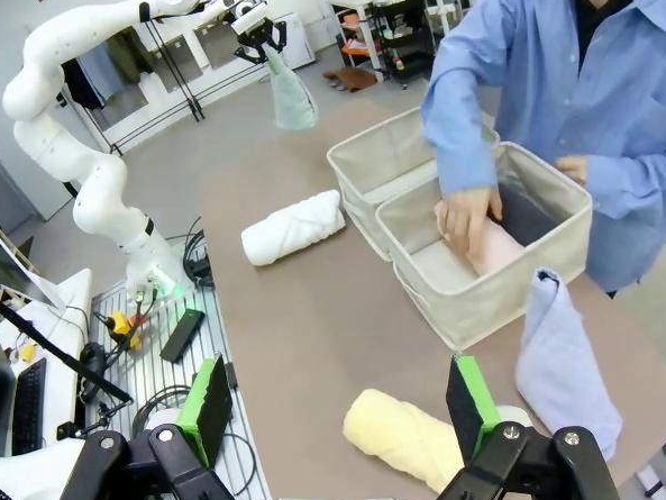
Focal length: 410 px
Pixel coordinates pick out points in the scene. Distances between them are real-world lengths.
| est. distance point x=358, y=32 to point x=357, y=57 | 33.6 cm. |
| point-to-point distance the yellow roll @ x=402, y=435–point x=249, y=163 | 91.2 cm. |
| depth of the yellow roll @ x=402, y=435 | 45.1 cm. |
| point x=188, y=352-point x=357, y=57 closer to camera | Point x=188, y=352. |
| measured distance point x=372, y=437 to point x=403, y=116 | 62.0 cm. |
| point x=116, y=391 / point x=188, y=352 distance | 22.5 cm. |
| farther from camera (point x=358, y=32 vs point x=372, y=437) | Point x=358, y=32. |
